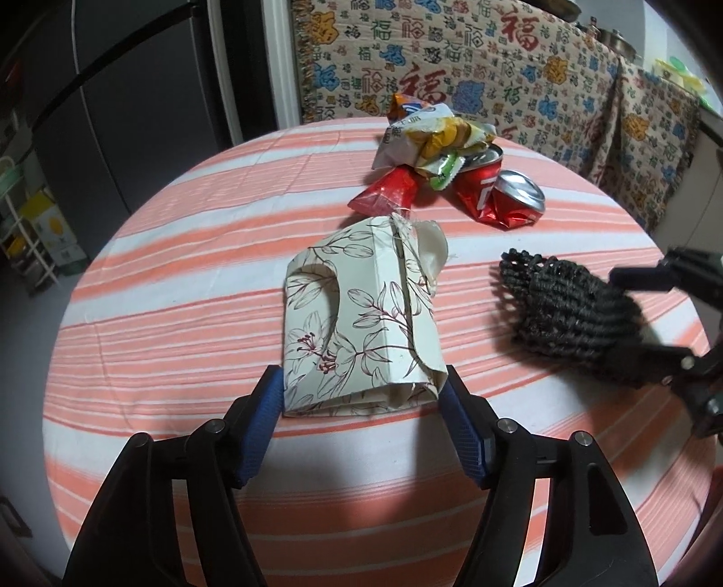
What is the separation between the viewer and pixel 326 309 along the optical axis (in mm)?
123

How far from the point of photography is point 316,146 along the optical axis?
0.275 meters

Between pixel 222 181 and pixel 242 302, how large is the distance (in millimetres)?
164

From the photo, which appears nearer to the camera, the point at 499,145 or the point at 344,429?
the point at 344,429

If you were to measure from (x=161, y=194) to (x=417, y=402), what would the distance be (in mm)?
318

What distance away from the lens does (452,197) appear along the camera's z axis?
0.684 feet

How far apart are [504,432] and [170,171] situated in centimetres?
84.0

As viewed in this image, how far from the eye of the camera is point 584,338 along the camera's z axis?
0.096 meters

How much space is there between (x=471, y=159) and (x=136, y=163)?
2.758 feet

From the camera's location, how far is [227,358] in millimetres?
124

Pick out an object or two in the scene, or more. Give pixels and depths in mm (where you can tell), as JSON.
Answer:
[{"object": "flattened floral paper carton", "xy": [357, 316], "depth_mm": 107}, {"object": "orange-and-white striped cloth", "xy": [181, 280], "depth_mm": 156}, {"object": "crushed red can", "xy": [502, 194], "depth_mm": 178}, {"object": "black foam net sleeve", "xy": [570, 307]}]

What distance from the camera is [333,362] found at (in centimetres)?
10.3

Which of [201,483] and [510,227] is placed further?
[510,227]

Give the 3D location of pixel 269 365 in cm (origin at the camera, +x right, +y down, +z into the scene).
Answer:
(-3.7, 3.0, 11.1)

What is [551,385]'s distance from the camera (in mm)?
110

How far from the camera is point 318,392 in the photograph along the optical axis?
10.0cm

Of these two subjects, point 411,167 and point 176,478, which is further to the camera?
point 411,167

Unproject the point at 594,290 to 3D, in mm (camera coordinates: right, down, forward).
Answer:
(122, -2, 103)
